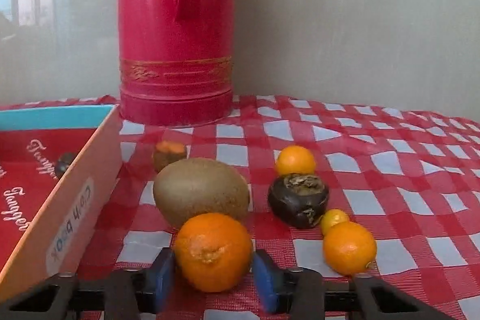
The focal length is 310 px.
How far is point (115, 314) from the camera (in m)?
0.072
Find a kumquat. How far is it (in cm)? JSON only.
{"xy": [335, 217], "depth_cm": 18.6}
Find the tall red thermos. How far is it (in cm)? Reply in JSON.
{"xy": [176, 12], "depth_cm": 27.1}
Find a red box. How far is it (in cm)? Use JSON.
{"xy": [72, 211], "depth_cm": 15.8}
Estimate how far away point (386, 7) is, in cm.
38.6
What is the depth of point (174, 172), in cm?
17.7
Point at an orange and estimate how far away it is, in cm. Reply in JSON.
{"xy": [213, 252], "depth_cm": 14.1}
